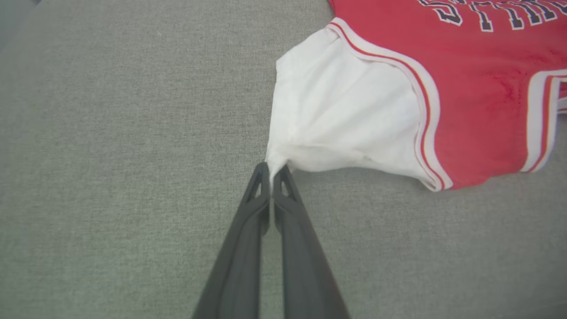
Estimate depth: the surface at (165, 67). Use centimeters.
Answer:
about 18.1 cm
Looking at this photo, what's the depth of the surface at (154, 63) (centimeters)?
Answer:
about 18.3 cm
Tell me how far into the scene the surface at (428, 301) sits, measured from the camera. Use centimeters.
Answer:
about 12.6 cm
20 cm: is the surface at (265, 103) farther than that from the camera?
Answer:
no
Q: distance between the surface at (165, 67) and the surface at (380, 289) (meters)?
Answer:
about 0.227 m
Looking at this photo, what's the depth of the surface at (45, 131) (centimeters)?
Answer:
about 16.3 cm
